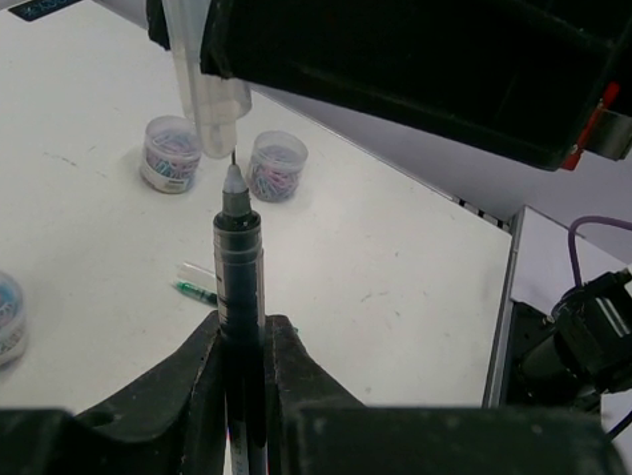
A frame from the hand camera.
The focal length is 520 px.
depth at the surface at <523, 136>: 4.3 inches.
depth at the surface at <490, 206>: 30.2 inches.
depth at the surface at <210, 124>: 3.1 inches.
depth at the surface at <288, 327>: 5.1 inches.
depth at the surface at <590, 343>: 17.5 inches.
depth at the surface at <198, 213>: 20.7 inches.
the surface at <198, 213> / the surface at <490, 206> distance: 17.2 inches.
